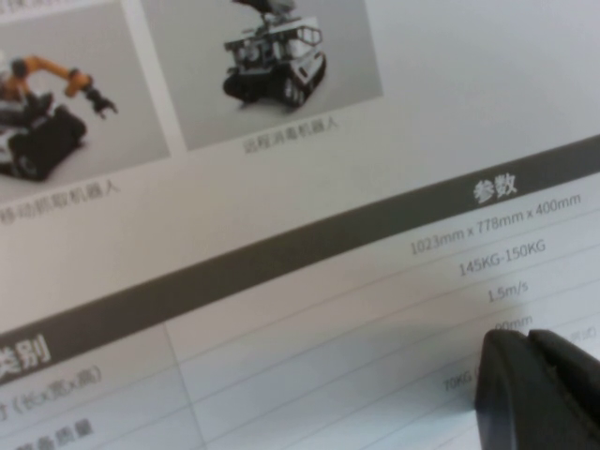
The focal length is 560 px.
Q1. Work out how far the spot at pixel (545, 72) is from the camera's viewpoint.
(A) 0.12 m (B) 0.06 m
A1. A

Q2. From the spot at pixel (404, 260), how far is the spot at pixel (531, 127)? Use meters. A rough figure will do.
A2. 0.04 m

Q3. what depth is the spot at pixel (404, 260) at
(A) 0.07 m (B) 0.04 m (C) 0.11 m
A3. C

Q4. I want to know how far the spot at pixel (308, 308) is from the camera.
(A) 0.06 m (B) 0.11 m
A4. B

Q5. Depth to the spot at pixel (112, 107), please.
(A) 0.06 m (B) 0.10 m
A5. B

